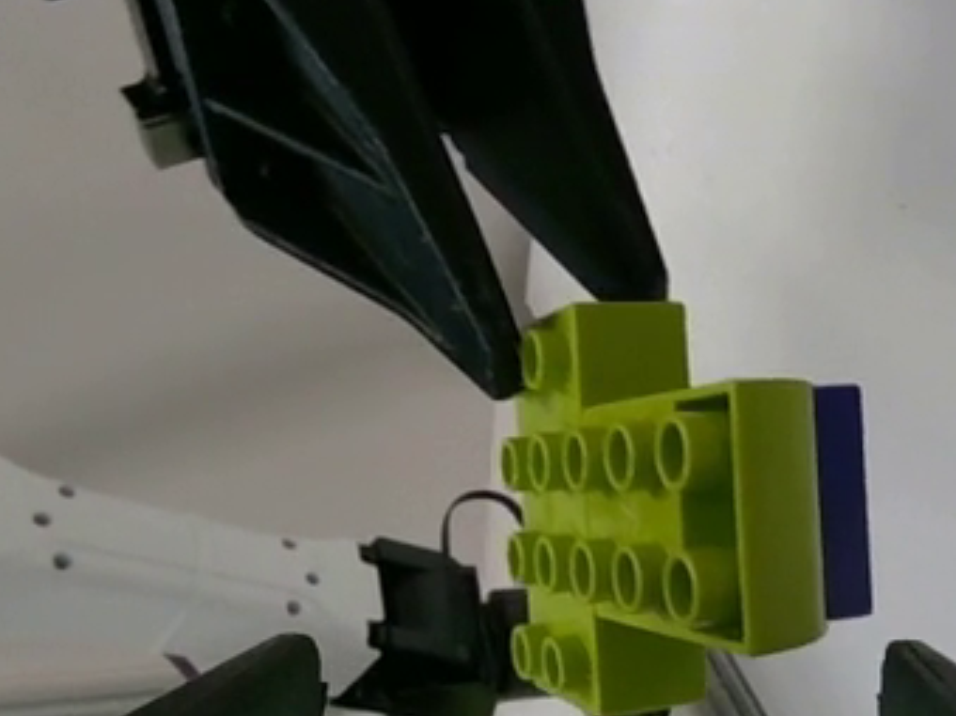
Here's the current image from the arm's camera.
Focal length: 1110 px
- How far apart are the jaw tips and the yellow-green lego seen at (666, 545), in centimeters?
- approx. 2.1 cm
